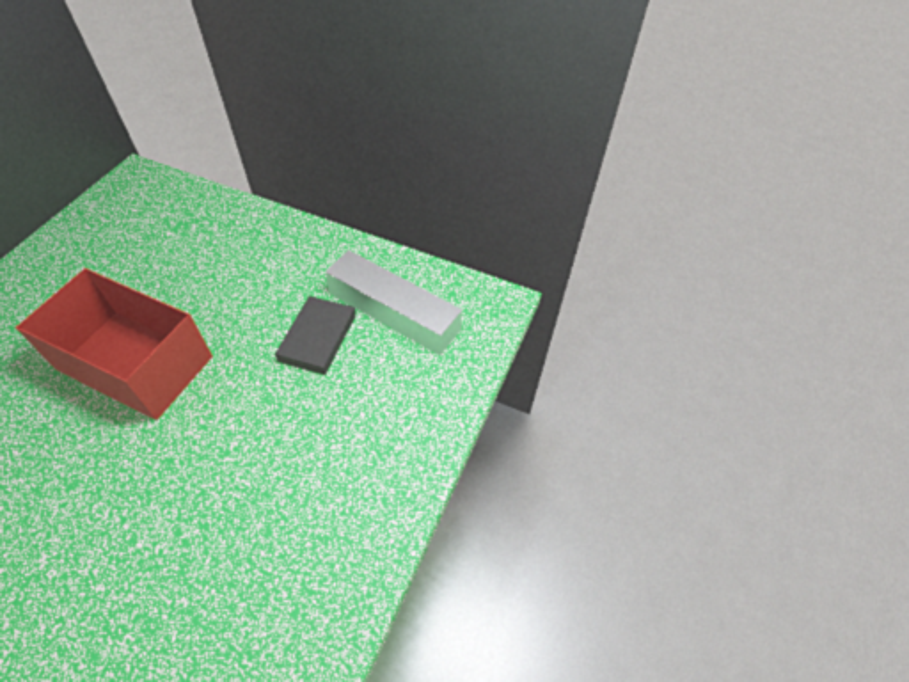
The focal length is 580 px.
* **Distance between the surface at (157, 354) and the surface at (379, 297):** 12.0 inches
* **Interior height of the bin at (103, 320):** 3.9 inches
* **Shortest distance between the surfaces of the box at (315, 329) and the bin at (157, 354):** 3.7 inches
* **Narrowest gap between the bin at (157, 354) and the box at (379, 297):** 7.8 inches
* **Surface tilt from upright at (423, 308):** 90 deg
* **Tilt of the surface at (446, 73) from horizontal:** 90 deg
